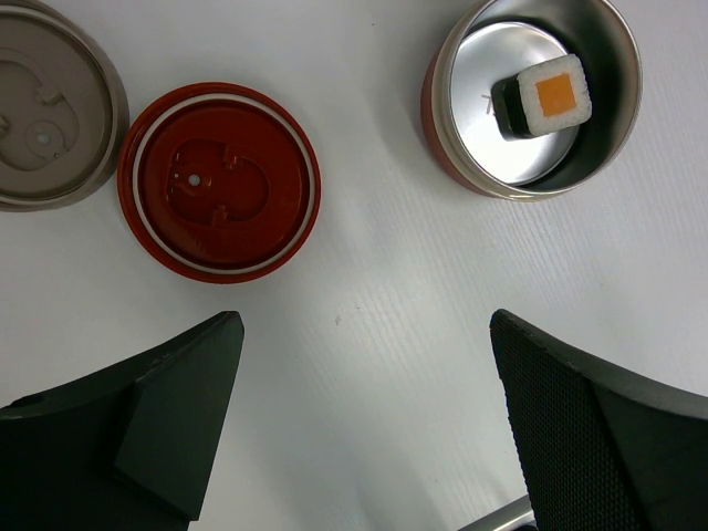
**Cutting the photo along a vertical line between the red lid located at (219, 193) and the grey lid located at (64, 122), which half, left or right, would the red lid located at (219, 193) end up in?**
right

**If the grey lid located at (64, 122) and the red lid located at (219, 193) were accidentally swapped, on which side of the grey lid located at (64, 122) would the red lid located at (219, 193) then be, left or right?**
left

